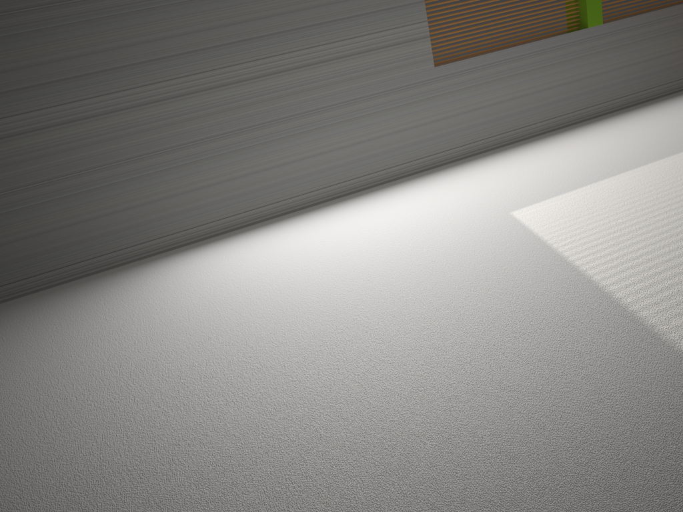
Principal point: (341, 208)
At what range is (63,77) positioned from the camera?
3.12 metres

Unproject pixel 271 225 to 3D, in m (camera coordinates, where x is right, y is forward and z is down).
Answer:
(-0.42, 3.59, 0.10)

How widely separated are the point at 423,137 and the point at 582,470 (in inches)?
110

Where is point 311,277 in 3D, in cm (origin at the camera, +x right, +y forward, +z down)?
(-14, 275, 32)

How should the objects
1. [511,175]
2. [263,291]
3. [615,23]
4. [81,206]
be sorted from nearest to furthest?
[263,291] → [81,206] → [511,175] → [615,23]

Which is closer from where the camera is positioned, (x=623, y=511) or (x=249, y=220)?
(x=623, y=511)

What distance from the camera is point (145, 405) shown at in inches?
80.0

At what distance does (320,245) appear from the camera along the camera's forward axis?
3123 mm

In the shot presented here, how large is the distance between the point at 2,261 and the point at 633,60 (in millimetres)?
4465

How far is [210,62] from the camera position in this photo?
132 inches

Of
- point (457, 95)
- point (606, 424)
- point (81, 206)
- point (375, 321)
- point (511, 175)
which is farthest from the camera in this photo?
point (457, 95)

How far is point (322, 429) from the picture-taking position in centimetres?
173

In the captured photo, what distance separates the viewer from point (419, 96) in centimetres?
388

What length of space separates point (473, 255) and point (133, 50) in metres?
2.11

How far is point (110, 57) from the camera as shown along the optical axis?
10.4 feet

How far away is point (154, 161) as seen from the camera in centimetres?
338

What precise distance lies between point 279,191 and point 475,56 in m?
1.75

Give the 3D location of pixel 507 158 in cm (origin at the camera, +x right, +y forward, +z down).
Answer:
(110, 392, -34)

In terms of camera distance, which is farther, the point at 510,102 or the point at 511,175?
the point at 510,102

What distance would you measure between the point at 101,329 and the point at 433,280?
1513 mm

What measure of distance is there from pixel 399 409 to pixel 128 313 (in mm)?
1585

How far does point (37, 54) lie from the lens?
10.0ft

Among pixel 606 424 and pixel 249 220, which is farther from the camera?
pixel 249 220
